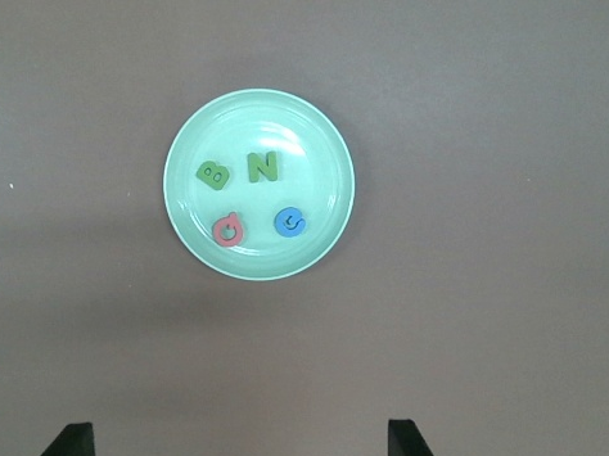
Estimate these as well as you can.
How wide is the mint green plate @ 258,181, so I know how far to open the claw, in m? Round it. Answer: 0.20 m.
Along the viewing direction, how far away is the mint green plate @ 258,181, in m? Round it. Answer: 0.53 m.
